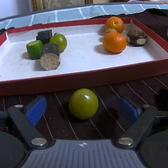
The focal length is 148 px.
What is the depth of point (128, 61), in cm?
24.3
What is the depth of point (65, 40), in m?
0.276
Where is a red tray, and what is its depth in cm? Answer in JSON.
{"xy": [76, 81], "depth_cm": 18.4}
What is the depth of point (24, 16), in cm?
54.2
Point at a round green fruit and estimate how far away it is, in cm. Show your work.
Position in the image: (83, 103)
Endpoints: (69, 99), (98, 108)
Apparent span = sqrt((98 - 69)^2 + (108 - 99)^2) = 30 px
Actual span ≈ 3.2 cm
Depth = focal length * actual span / apparent span = 148 * 3.2 / 30 = 15.8 cm
